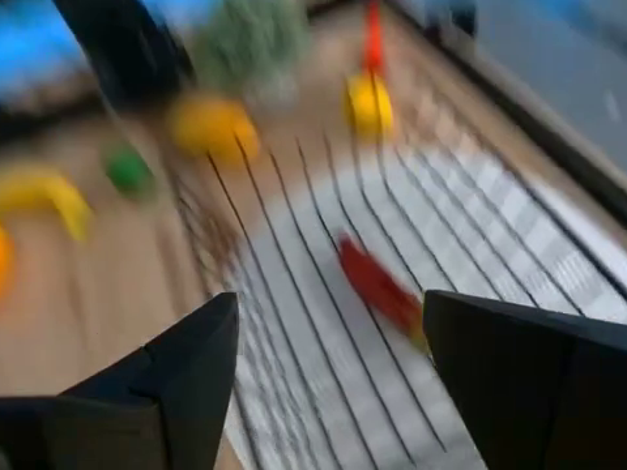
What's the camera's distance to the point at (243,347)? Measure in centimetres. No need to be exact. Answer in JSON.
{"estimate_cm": 38}
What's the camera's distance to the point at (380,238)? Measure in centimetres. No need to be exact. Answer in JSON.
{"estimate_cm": 42}
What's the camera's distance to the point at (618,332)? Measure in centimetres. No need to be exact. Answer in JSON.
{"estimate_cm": 6}
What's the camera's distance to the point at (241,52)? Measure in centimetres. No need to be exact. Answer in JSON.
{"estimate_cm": 45}
